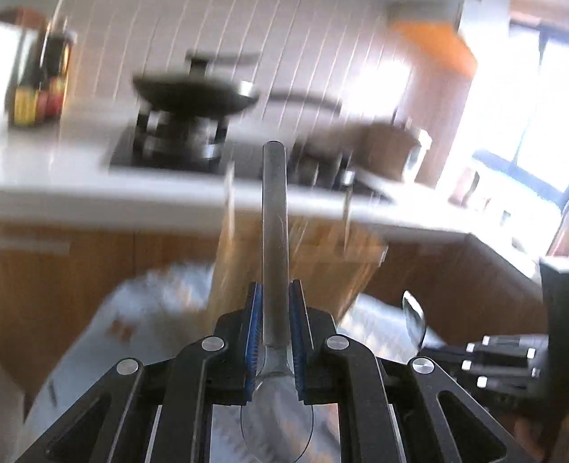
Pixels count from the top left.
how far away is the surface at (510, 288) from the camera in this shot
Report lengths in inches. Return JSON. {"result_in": 28.2}
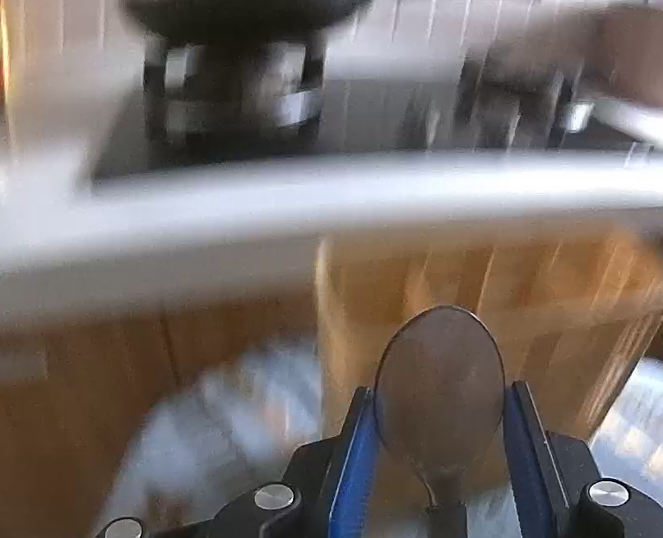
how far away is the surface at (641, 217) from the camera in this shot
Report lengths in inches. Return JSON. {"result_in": 17.8}
